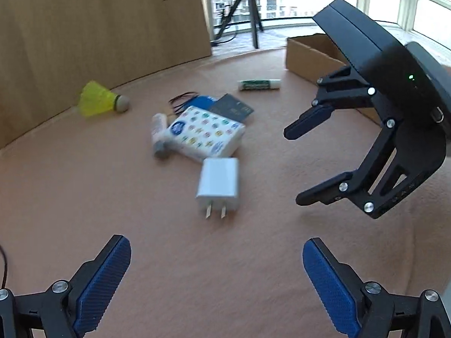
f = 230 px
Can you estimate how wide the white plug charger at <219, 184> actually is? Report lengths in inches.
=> About 1.4 inches.
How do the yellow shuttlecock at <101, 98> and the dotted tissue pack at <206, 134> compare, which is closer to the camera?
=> The dotted tissue pack.
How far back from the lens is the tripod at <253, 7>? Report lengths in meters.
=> About 0.482 meters.
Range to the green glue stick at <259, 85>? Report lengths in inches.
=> About 13.9 inches.
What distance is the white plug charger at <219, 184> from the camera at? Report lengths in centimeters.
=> About 20.6 centimeters.
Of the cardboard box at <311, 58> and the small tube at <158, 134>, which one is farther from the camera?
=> The cardboard box.
